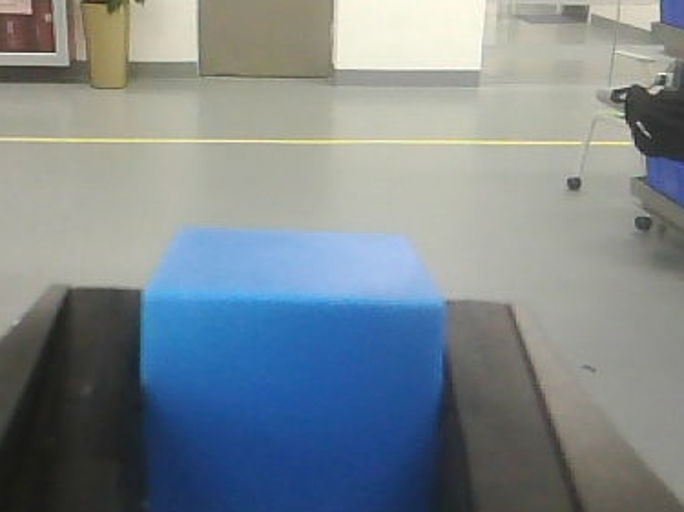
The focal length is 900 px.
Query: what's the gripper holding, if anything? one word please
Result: block
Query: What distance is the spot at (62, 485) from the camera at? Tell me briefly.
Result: It's roughly 8.4 centimetres from the lens.
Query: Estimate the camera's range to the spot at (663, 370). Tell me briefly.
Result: It's 228.4 centimetres away.
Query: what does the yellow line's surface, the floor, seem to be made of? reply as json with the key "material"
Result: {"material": "smooth vinyl or coated concrete"}
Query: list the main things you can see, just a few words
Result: blue block, gripper jaws, grey floor, yellow line, planter, door, cart
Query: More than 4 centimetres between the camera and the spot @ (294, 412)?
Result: yes
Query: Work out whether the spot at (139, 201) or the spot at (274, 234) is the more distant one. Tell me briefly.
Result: The spot at (139, 201) is farther.
